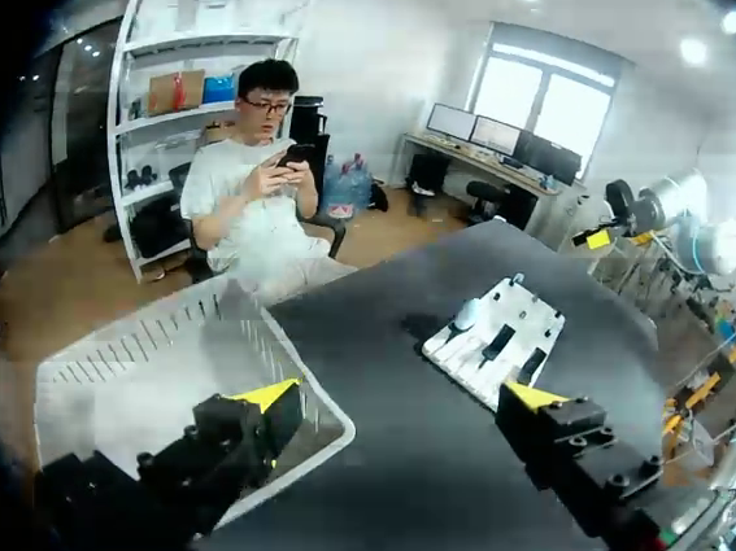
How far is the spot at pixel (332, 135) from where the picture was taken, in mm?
2183 mm

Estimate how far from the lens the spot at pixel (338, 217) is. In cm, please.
217.7 cm

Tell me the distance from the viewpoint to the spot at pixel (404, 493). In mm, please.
196 mm

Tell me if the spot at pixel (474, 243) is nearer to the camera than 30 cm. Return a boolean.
False

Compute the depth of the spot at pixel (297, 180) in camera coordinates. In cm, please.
73.1 cm

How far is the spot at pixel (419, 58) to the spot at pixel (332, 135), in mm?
1303 mm

